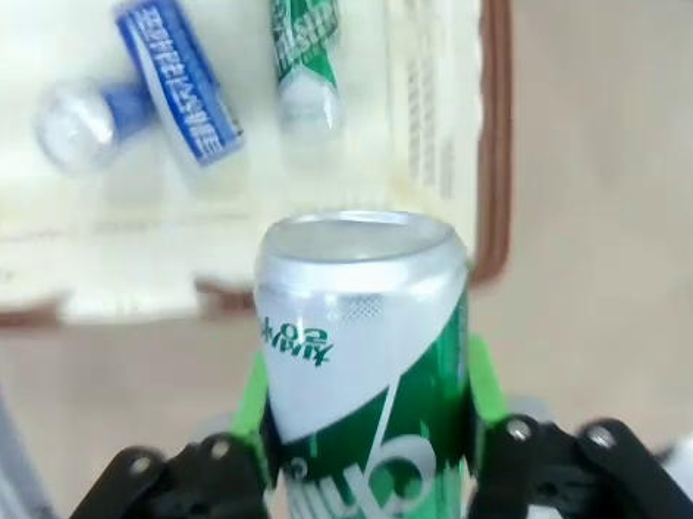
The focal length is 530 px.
Prompt: Distance of the held green can seen at (366,356) relative to the blue can seen at (179,76) (inches)? Roughly is fine.
Response: About 12 inches

Prompt: Is the distance from the camera to the held green can seen at (366,356) smaller than the distance from the camera to the blue can seen at (179,76)? Return a boolean.
Response: True

Prompt: am i right that the spot at (193,123) is further from camera than the spot at (223,348)
Return a boolean.
Response: False

